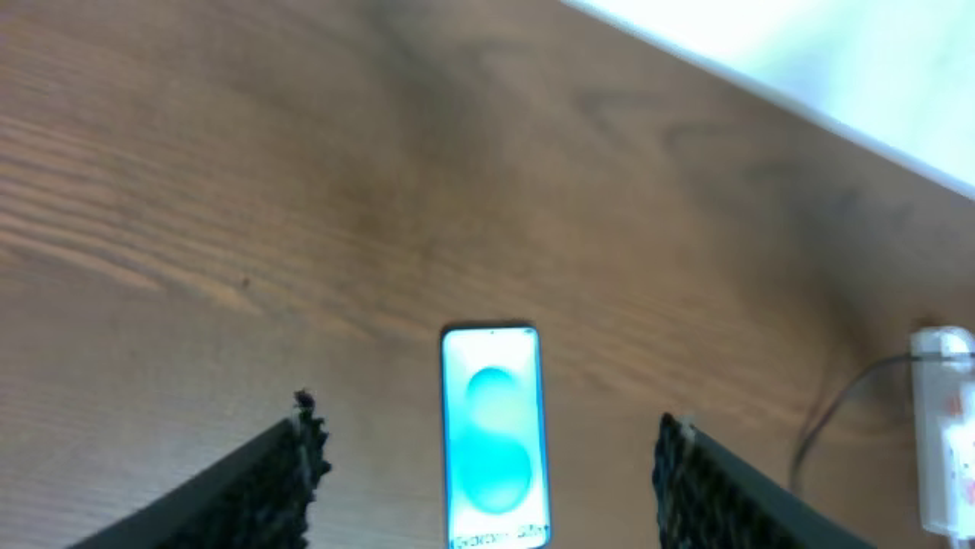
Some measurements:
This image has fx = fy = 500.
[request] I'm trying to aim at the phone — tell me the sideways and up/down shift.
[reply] Right: 0.4 cm and down: 20.3 cm.
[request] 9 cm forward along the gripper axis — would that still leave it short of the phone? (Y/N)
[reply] Y.
